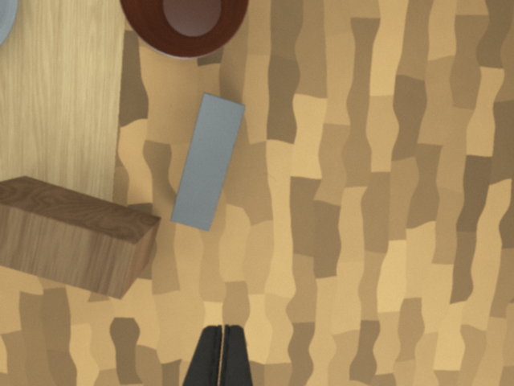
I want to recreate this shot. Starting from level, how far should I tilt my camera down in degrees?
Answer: 78
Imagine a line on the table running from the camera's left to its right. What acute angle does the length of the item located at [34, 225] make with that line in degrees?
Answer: 18
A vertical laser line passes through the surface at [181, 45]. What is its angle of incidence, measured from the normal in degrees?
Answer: 51
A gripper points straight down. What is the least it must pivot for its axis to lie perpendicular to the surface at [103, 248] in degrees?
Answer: 0
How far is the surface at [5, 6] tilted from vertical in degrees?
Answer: 83
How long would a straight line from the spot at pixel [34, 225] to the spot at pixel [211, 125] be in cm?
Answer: 16
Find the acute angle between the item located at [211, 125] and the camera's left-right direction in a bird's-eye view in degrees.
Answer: 73
